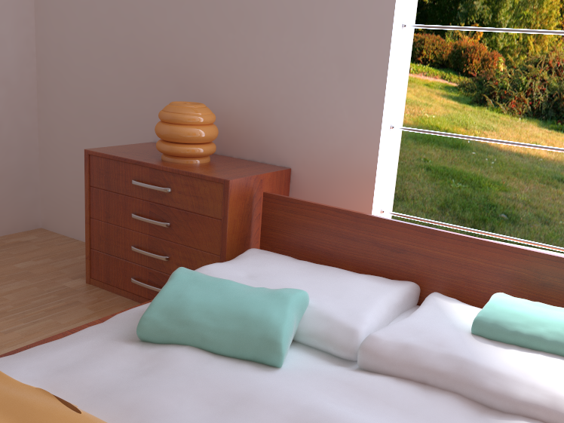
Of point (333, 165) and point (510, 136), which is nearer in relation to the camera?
point (333, 165)

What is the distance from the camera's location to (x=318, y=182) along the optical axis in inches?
108

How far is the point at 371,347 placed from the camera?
1736mm

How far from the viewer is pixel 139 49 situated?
10.5 feet

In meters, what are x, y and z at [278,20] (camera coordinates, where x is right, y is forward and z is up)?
(-0.01, 2.73, 0.77)

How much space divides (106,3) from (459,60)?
2249 millimetres

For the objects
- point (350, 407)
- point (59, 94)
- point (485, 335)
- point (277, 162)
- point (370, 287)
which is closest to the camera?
point (350, 407)

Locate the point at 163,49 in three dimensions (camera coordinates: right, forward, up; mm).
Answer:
(-543, 3102, 745)

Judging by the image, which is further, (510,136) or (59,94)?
(510,136)

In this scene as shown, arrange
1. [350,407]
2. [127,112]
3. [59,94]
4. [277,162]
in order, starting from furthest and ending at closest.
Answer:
[59,94], [127,112], [277,162], [350,407]

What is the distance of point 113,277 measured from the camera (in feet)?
9.67

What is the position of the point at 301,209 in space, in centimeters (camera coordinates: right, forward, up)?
(7, 250, 1)

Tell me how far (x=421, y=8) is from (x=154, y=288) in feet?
8.75

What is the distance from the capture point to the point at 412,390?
1640mm

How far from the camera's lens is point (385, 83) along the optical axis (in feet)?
8.23

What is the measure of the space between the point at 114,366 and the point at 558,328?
3.73ft

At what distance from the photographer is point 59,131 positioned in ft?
11.9

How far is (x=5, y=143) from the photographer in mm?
3577

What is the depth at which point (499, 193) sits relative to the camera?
14.4 feet

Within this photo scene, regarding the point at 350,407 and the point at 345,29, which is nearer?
the point at 350,407

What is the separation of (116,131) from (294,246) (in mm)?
1318

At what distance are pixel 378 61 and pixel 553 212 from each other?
2.27 metres

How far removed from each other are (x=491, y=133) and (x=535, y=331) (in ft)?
9.21
